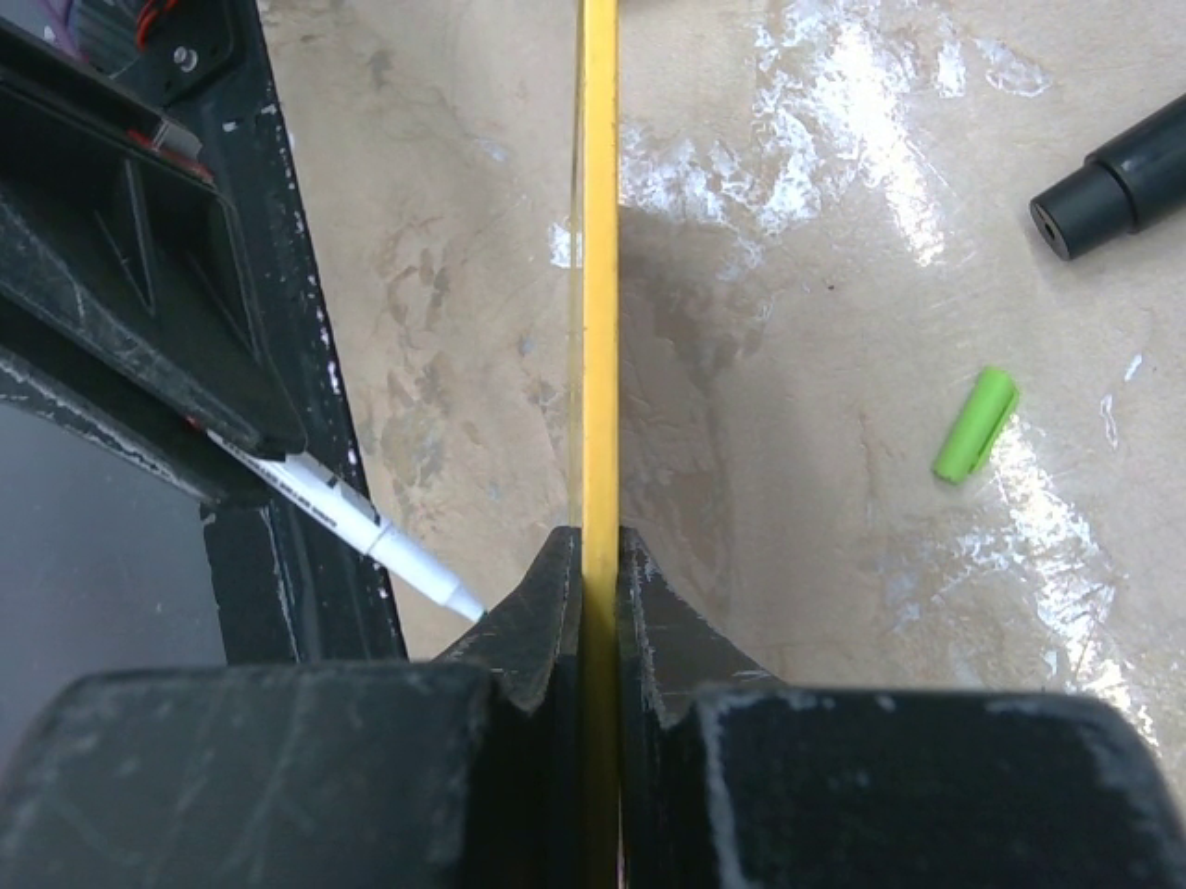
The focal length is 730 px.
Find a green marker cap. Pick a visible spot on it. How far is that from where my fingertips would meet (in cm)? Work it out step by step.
Where the fingertips would meet: pixel (600, 544), depth ≈ 14.9 cm
Green marker cap: pixel (971, 426), depth ≈ 25.6 cm
Ahead = object depth - fingertip depth = 25.6 - 14.9 = 10.7 cm
Right of the fingertips ≈ 13.0 cm
Down from the fingertips ≈ -2.8 cm
Total distance = sqrt(ahead^2 + right^2 + down^2) = sqrt(10.7^2 + 13.0^2 + (-2.8)^2) = 17.1 cm
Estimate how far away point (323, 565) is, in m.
0.375
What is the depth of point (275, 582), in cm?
38.6
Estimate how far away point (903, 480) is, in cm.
27.1
